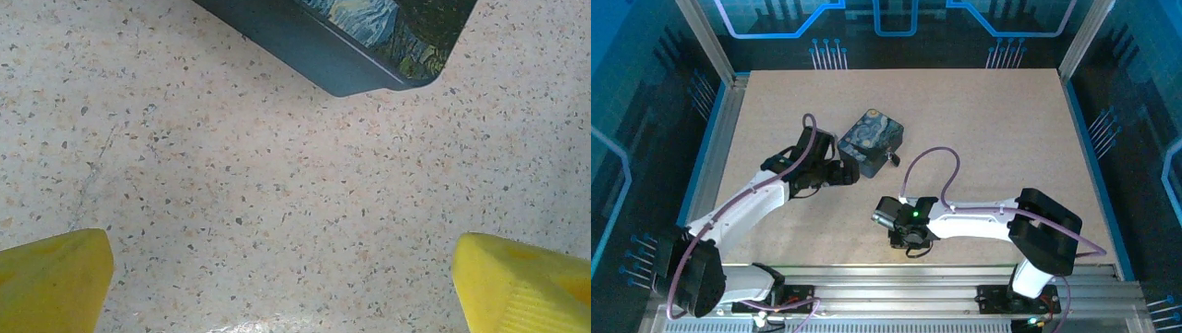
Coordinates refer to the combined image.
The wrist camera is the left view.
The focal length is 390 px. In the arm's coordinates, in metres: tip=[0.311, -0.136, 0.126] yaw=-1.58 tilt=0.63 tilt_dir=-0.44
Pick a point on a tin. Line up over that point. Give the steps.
Tin: at (285, 13)
Spot straight below the gripper: (218, 194)
Error right in the picture ≈ 0.016 m
Error up in the picture ≈ 0.077 m
Picture right, in the arm's axes = (cos(yaw), sin(yaw)) = (cos(-1.58), sin(-1.58)) = (-0.009, -1.000)
Picture up, in the arm's axes = (-sin(yaw), cos(yaw)) = (1.000, -0.009)
Move = error right × picture right + error up × picture up = 0.016 × (-0.009, -1.000) + 0.077 × (1.000, -0.009) = (0.077, -0.017) m
Target = tip + move = (0.311, -0.136) + (0.077, -0.017) = (0.388, -0.153) m
Distance to move = √(0.077² + (-0.017)²) = 0.079 m
Lined up before moving (within 0.02 m)? 0.079 ≥ 0.02, so no
